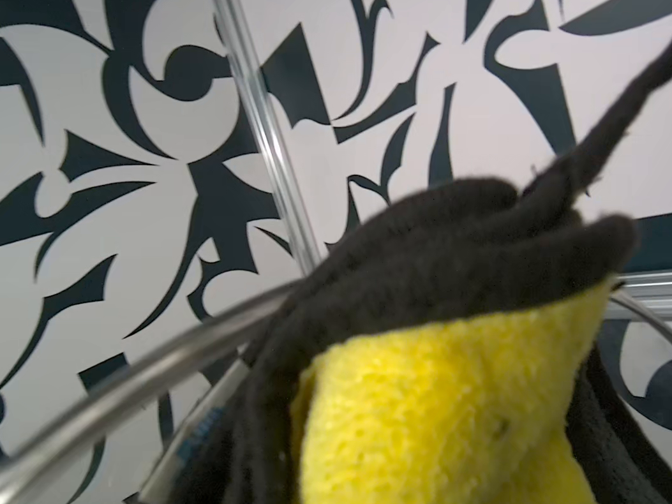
Between the surface at column 668, row 188 and the surface at column 248, row 71, what's the distance? Roughly is fine. Reply in plain English.
63 cm
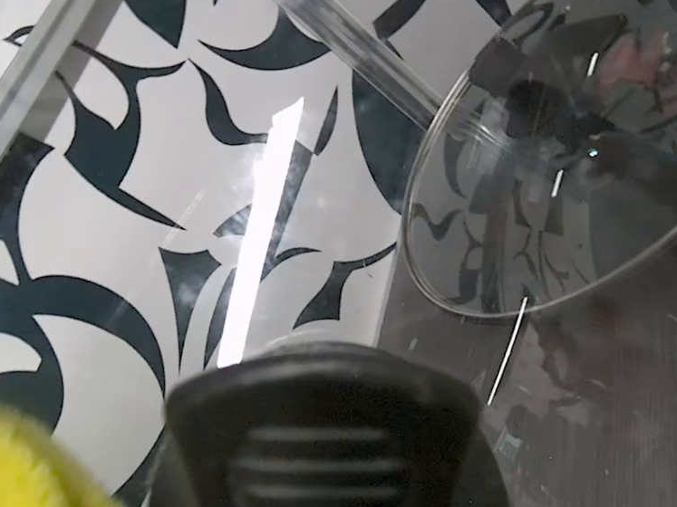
Between the surface at column 105, row 262 and the surface at column 160, row 504, what's the distance? Roughly is fine. Reply in plain English.
49 cm
